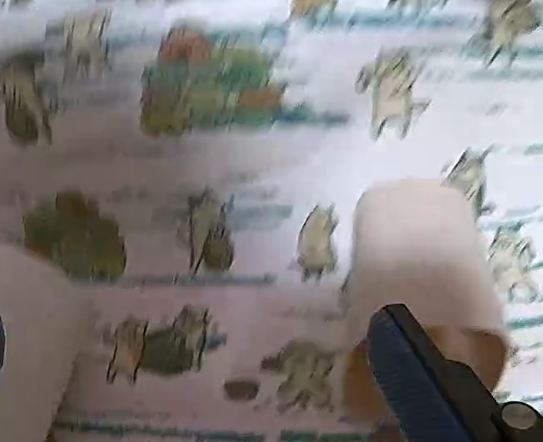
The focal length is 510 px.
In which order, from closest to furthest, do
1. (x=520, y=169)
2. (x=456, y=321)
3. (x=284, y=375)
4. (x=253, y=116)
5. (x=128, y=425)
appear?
(x=456, y=321)
(x=128, y=425)
(x=284, y=375)
(x=253, y=116)
(x=520, y=169)

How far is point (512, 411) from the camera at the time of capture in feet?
0.256

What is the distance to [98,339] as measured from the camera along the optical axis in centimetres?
26.4

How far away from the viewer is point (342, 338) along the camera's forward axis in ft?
0.858

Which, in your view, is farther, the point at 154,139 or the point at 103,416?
the point at 154,139

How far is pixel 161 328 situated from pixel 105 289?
50mm

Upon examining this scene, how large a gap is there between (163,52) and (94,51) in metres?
0.035

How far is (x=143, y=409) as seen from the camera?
22.8cm

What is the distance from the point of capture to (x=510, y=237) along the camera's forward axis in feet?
0.987

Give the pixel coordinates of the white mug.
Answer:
(12, 356)

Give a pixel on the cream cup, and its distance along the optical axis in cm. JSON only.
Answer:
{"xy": [429, 264], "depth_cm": 20.9}

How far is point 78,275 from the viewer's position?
304 millimetres

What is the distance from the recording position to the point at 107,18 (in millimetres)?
232

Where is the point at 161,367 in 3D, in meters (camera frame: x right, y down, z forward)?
(-0.054, 0.075, 0.248)

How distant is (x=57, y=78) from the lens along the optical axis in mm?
239

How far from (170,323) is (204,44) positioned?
148 millimetres

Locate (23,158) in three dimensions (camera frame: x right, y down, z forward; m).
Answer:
(-0.142, -0.034, 0.267)

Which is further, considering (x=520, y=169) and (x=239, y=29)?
(x=520, y=169)

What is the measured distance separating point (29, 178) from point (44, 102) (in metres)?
0.055
